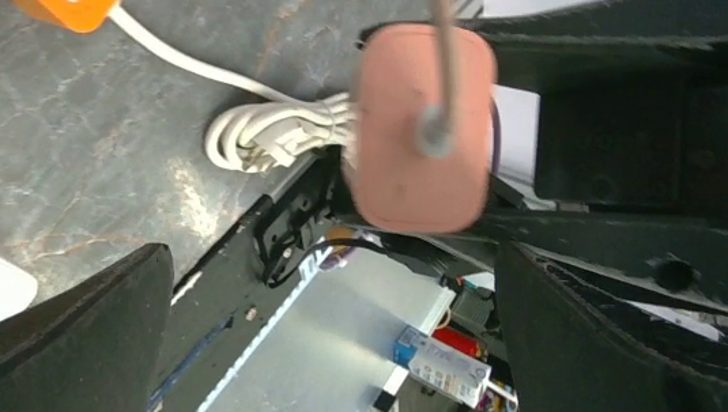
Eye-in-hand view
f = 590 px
How much distance separates the camera from the spot at pixel (578, 218) (inches)? Digits only.
5.9
what is distance of the spot at pixel (125, 358) to the camera
[inches] Digits only.
4.4
Could you work out the distance between the spot at pixel (633, 333) and the spot at pixel (457, 220) (inches)? Digits only.
1.7
Estimate the real-world distance between the spot at pixel (125, 358) and the spot at pixel (202, 0). [inches] Digits only.
9.6
How much distance separates the camera from the spot at pixel (633, 333) (inches)? Digits only.
3.5
